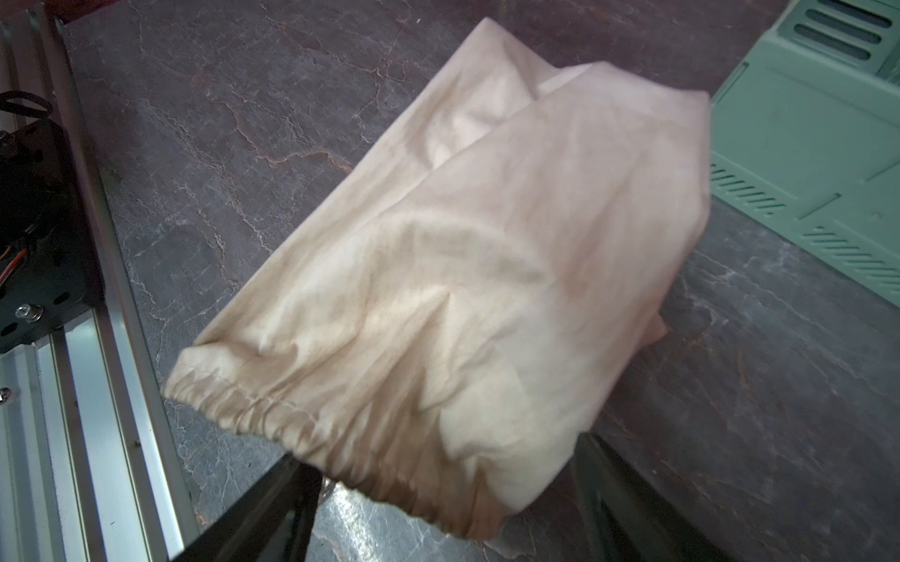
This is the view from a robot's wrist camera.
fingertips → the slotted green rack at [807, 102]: 23.9 cm
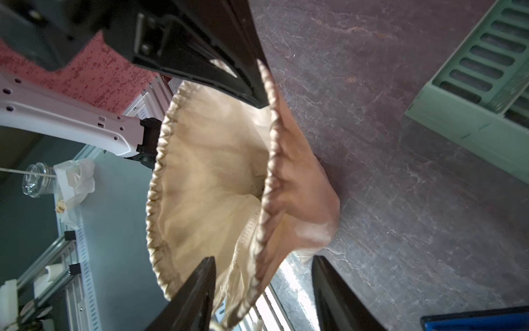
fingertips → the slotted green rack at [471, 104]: 31.9 cm
